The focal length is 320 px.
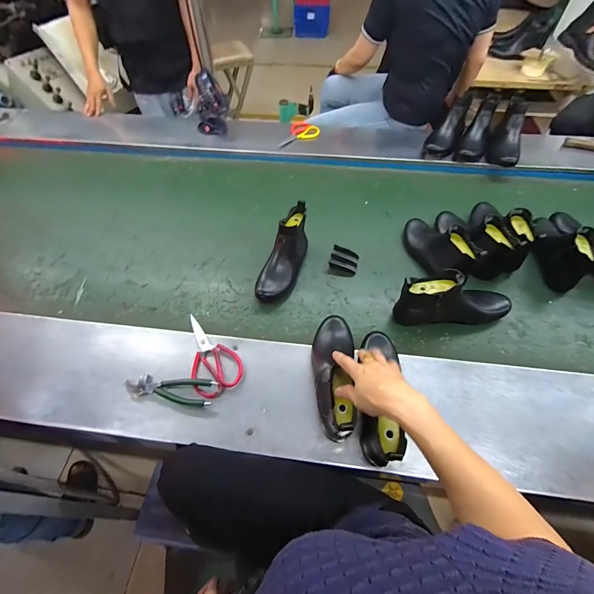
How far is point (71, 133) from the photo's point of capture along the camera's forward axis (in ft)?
4.416

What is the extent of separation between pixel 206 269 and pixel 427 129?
1.091 meters

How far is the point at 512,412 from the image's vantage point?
0.614 m

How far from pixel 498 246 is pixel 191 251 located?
80.9 centimetres

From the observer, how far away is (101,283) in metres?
0.855

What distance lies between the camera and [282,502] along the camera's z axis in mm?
556

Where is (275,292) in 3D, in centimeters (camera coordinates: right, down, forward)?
(-5.6, -1.2, 81.1)

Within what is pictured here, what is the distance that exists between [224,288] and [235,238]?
0.204 metres

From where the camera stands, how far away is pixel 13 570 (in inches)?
42.56

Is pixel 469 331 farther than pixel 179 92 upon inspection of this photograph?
No

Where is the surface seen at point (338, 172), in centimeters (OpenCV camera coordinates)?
(14.9, -44.8, 113.9)

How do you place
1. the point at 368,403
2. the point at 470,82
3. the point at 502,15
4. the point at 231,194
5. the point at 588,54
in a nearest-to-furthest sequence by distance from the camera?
the point at 368,403
the point at 231,194
the point at 470,82
the point at 588,54
the point at 502,15

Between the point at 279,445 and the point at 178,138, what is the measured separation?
158.1cm

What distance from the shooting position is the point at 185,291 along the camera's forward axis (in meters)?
0.839

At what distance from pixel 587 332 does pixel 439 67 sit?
99.2cm

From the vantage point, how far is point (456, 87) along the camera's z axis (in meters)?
1.253

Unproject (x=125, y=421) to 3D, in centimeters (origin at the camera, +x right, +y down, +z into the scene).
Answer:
(-33.8, 24.6, 62.4)

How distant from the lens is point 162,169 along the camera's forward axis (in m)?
1.168

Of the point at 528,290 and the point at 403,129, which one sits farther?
the point at 403,129

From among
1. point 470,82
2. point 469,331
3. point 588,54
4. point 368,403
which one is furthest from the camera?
point 588,54

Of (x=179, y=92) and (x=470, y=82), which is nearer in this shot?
(x=470, y=82)

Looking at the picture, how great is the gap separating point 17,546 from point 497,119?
2.228m

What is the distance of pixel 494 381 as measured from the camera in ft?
2.128
